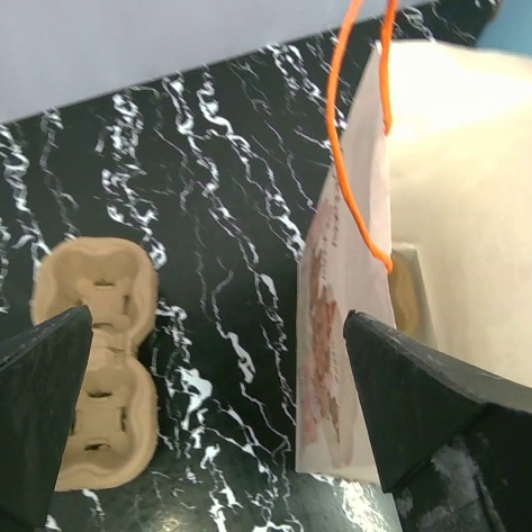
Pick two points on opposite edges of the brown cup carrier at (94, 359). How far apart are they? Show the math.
Physical size ≈ 21.4 cm
Edges: (94, 237), (94, 488)
Size in pixels = 488 - 237 = 251 px
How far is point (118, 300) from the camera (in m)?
0.432
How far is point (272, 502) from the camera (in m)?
0.380
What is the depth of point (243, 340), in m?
0.443
